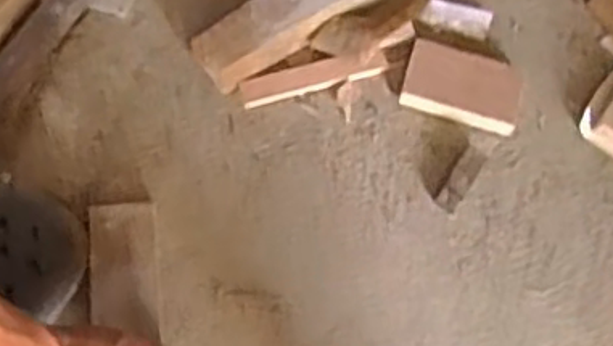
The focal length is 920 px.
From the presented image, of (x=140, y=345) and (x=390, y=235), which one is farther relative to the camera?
(x=390, y=235)

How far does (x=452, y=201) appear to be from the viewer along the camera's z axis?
0.74 m

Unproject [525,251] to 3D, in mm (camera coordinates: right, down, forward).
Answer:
(171, 62, 745)

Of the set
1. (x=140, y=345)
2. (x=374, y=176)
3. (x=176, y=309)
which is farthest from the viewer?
(x=374, y=176)

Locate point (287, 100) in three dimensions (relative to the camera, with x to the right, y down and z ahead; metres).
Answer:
(-0.016, -0.060, 0.767)

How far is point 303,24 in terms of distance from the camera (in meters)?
0.76

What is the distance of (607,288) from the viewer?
74.1cm

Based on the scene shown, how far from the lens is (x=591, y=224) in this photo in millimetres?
759

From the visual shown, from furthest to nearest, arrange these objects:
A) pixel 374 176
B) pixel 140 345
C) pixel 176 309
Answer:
pixel 374 176 → pixel 176 309 → pixel 140 345

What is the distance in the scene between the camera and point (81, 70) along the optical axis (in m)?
0.76

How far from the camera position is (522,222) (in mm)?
754

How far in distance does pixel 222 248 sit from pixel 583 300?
282 mm

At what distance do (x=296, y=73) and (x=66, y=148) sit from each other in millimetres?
201

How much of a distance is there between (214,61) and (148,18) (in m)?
0.10

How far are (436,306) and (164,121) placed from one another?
0.26m

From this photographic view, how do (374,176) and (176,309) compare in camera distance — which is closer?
(176,309)

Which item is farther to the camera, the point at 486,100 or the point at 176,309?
the point at 486,100

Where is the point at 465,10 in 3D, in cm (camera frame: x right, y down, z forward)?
(13.7, -14.1, 81.3)

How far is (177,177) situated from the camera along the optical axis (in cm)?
73.3

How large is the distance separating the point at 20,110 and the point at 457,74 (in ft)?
1.20

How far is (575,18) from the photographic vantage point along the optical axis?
0.83 m

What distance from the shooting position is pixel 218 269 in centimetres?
70.5

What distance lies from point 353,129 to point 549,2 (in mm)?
220
